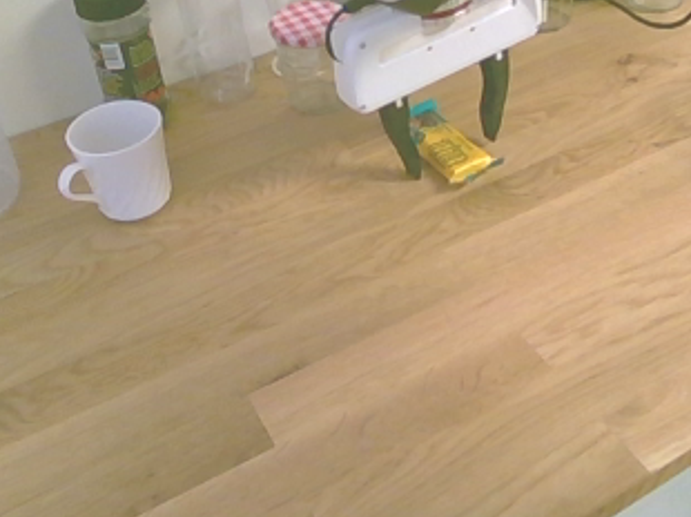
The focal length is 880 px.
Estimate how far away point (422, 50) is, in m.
0.735
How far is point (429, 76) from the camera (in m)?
0.752
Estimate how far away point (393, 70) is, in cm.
72.9
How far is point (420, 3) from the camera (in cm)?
56.1
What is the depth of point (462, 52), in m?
0.758
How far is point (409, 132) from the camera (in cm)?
77.9
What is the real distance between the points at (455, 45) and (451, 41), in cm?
0.7
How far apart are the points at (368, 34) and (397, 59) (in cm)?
3.9
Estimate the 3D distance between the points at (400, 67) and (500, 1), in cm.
10.9
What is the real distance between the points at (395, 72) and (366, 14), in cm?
5.6
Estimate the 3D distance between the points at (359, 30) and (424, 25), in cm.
6.0
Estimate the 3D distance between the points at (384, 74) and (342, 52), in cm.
4.2
